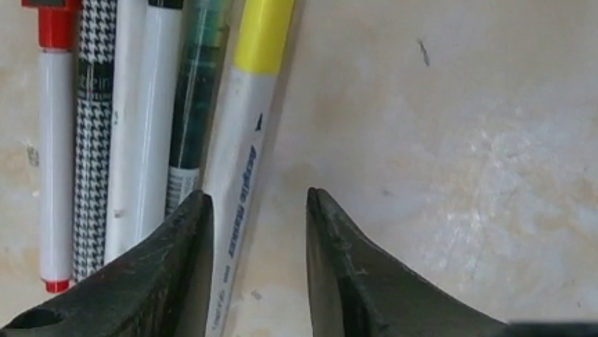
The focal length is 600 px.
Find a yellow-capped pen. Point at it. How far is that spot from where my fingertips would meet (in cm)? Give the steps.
Where the fingertips would meet: at (259, 203), depth ≈ 14.9 cm
Yellow-capped pen: at (256, 61), depth ≈ 15.9 cm
Forward = object depth − fingertip depth = 15.9 − 14.9 = 1.0 cm
Right of the fingertips ≈ -0.1 cm
Down from the fingertips ≈ -3.6 cm
Straight-line distance = √(forward² + right² + down²) = √(1.0² + (-0.1)² + (-3.6)²) = 3.7 cm
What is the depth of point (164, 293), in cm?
8.4
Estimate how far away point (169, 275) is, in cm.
9.1
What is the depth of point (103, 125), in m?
0.164
